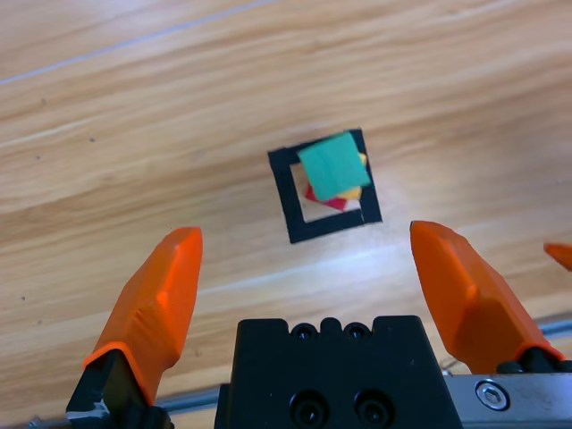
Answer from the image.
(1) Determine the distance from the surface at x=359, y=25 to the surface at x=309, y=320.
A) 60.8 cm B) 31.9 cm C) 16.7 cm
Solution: B) 31.9 cm
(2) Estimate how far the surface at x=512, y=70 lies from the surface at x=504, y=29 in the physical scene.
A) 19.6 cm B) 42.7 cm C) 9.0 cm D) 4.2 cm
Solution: D) 4.2 cm
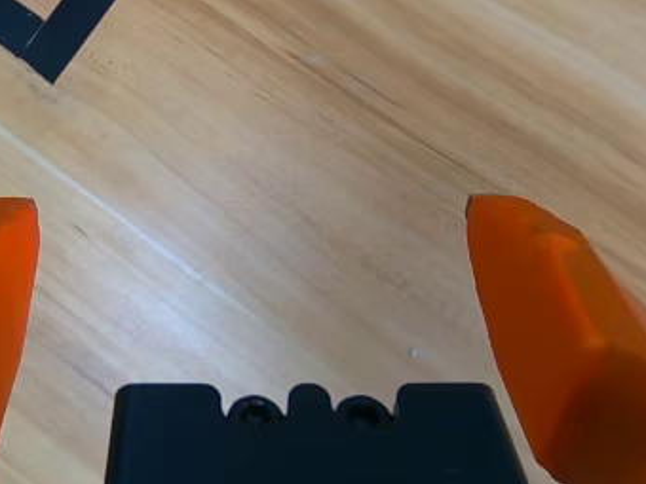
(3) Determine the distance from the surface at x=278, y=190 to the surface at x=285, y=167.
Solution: 1.0 cm
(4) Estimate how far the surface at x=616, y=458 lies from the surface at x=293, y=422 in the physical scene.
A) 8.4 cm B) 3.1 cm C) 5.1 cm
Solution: C) 5.1 cm
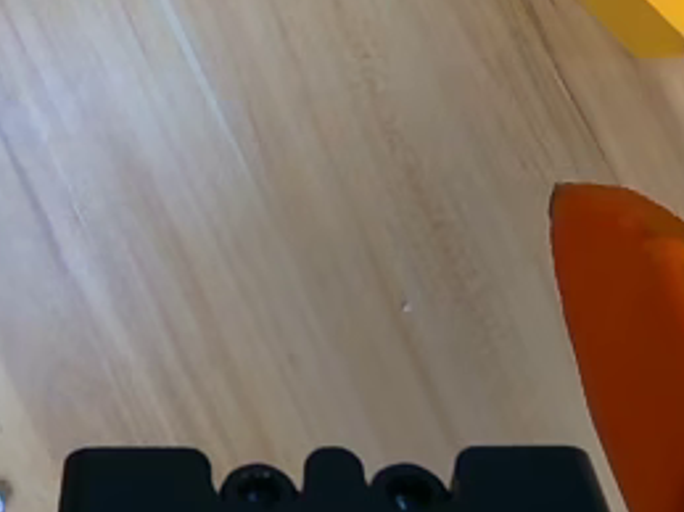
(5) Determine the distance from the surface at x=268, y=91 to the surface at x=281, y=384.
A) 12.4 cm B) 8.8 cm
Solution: B) 8.8 cm
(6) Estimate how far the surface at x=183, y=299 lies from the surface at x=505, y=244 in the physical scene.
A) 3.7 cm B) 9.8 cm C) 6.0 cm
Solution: B) 9.8 cm
